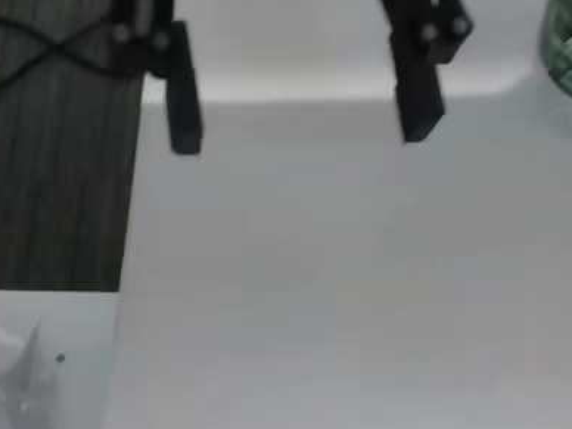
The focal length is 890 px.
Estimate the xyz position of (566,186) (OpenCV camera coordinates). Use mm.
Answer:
(113, -11, 354)

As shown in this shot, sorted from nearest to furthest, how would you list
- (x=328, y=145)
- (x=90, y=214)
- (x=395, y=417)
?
(x=395, y=417)
(x=328, y=145)
(x=90, y=214)

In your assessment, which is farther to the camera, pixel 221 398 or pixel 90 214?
pixel 90 214

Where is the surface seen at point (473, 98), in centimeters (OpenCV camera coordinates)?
(7.9, -4.9, 37.5)

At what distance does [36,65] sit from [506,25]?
110.2 cm

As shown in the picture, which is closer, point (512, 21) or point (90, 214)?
point (512, 21)

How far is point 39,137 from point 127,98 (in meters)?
0.137

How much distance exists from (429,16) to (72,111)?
1.164 meters

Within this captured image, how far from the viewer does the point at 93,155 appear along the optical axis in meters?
1.300

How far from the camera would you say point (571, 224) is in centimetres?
34.7

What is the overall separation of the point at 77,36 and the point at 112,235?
34.2 centimetres

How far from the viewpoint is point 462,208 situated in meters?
0.355

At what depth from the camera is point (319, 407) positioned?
1.080ft

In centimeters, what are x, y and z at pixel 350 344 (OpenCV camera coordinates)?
(2.4, 5.0, 33.8)

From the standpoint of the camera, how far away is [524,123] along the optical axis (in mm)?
367

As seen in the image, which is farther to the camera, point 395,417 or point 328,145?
point 328,145

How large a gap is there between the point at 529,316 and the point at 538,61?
115 mm

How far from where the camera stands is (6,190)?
129.4 centimetres

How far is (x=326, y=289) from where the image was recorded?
34.8 centimetres

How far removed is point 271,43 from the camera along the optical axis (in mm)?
399

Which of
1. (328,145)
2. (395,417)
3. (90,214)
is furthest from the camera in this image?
(90,214)

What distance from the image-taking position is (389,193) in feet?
1.187

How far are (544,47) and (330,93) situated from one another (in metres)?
0.095
